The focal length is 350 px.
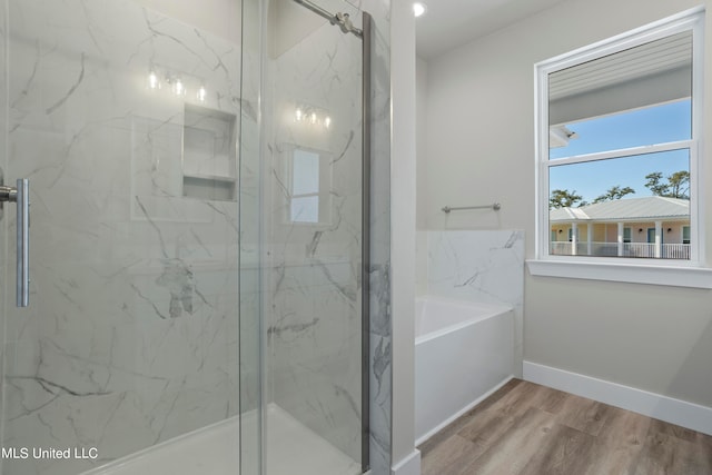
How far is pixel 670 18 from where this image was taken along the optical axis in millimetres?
2008

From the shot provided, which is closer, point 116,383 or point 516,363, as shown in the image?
point 116,383

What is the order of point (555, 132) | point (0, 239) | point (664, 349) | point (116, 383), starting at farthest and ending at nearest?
point (555, 132), point (664, 349), point (116, 383), point (0, 239)

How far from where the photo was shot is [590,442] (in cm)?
179

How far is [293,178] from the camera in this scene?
1.52 meters

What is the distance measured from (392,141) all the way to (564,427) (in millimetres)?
1811

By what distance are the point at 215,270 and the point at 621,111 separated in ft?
8.76

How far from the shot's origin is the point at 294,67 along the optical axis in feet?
5.06

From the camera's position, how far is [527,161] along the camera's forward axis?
2557 millimetres

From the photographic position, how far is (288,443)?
4.77 ft

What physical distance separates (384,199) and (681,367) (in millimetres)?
1984

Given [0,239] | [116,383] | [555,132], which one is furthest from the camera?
[555,132]

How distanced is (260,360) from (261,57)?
4.20 ft

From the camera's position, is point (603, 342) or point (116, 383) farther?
point (603, 342)

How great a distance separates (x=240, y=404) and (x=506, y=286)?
6.68ft

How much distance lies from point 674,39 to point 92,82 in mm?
3056

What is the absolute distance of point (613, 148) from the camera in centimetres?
231

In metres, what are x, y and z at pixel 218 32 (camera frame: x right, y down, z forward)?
(-0.65, -0.96, 1.65)

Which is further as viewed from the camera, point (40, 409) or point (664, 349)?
point (664, 349)

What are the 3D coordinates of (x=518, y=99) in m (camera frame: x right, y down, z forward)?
(1.21, -1.03, 2.61)

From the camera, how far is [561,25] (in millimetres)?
2396

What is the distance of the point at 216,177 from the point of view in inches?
64.8

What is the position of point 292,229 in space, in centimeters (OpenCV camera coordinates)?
(-28, -3, 151)
